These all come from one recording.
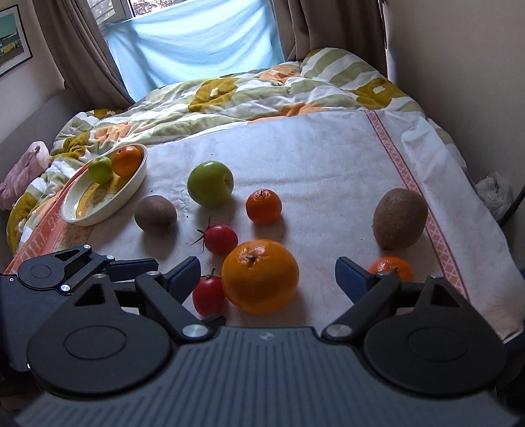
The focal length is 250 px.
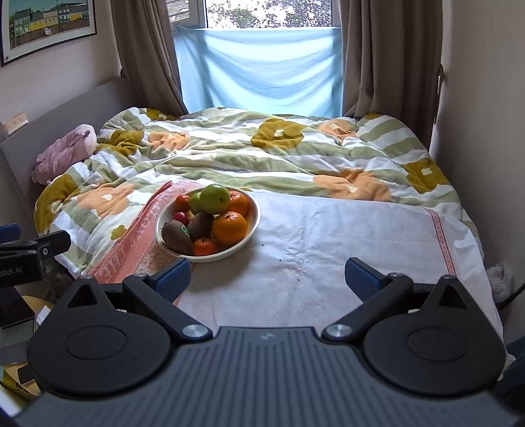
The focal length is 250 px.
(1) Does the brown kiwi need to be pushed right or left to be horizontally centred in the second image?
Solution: Right.
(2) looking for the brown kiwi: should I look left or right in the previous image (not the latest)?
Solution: Right.
